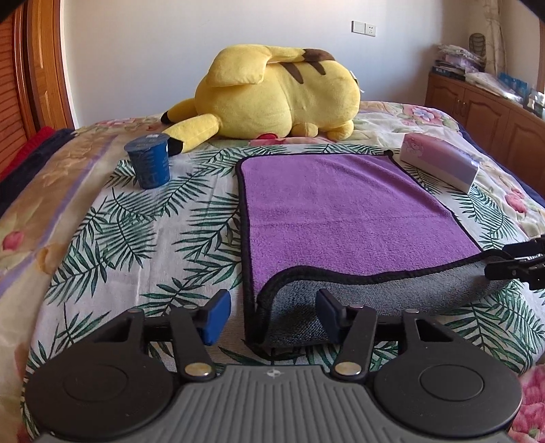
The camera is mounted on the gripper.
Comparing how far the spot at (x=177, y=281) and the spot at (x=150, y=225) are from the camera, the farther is the spot at (x=150, y=225).
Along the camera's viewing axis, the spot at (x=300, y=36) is 1.151 m out.
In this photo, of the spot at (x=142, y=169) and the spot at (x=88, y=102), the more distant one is the spot at (x=88, y=102).
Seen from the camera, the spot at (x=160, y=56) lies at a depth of 1.087 m.
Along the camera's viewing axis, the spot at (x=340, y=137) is 0.563 m out.
